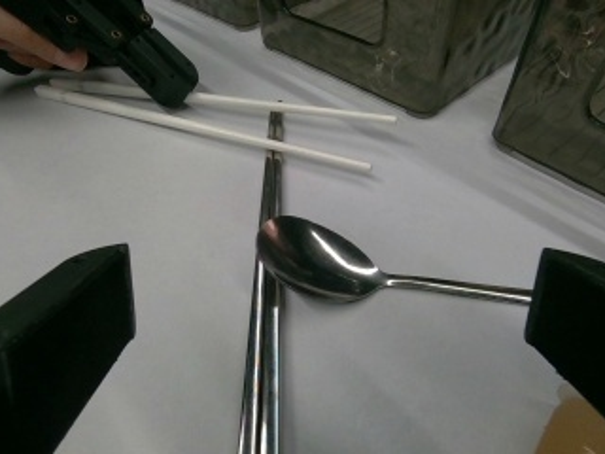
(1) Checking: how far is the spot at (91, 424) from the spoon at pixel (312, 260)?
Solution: 9.5 cm
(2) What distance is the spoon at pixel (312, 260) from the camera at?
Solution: 15.6 cm
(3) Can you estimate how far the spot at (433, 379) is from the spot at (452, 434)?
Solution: 1.7 cm
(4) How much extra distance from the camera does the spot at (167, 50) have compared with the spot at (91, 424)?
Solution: 10.1 cm
